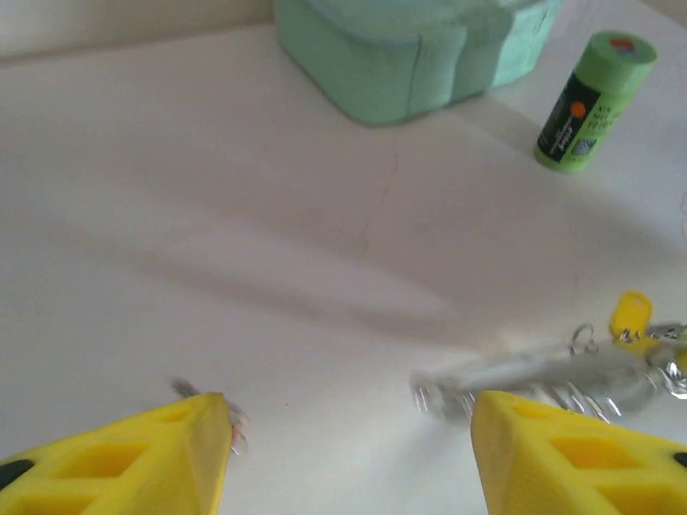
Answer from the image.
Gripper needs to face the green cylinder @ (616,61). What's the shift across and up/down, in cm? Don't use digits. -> twenty centimetres to the right and seven centimetres up
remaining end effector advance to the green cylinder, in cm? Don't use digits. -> twenty-seven centimetres
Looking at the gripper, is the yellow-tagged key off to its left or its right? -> right
